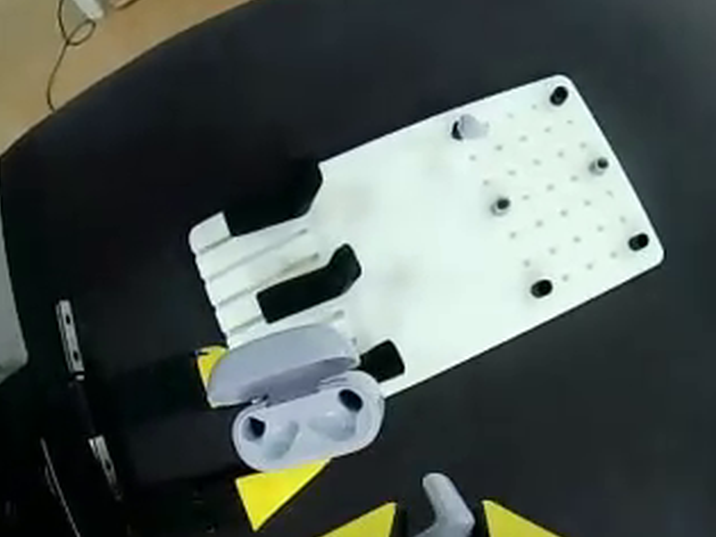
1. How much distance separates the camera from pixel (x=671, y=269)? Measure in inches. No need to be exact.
About 11 in.
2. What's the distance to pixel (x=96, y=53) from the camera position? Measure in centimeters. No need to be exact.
About 133 cm.
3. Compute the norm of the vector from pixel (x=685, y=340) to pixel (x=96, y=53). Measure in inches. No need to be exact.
About 68 in.
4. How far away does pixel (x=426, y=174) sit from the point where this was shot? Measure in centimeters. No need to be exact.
About 31 cm.
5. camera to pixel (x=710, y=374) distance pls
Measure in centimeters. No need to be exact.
About 27 cm.
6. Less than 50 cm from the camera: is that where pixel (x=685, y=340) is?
Yes.
